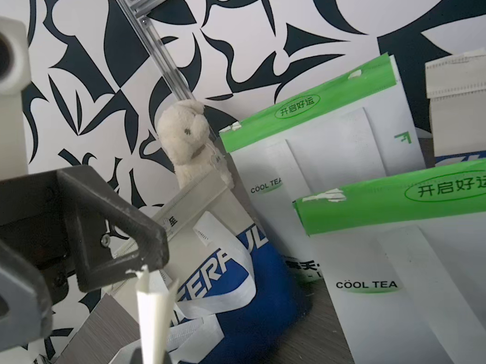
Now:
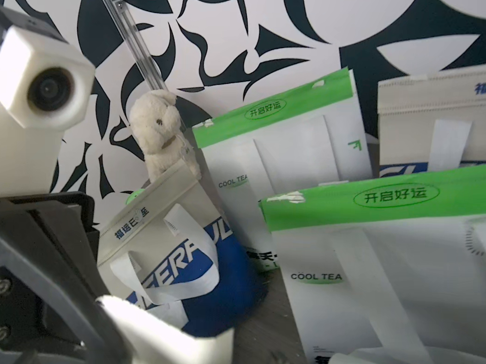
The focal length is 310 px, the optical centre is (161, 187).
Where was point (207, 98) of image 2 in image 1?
[236, 105]
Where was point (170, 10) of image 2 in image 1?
[193, 20]
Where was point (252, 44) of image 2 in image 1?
[280, 44]
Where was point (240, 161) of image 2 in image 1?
[272, 163]
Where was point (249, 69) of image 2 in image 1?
[278, 71]
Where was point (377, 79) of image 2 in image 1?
[424, 62]
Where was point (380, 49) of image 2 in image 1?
[426, 33]
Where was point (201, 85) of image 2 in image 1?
[230, 91]
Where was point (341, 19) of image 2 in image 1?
[378, 7]
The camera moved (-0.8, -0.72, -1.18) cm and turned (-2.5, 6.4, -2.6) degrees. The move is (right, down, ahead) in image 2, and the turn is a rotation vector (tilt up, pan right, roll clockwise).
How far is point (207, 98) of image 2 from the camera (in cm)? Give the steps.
Match in image 1: (236, 105)
Lens distortion: small, but non-square pixels can throw off triangulation
Depth by eye: about 83.3 cm
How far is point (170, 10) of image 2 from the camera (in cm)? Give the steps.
Match in image 1: (193, 20)
Lens distortion: small, but non-square pixels can throw off triangulation
Depth by eye: about 70.2 cm
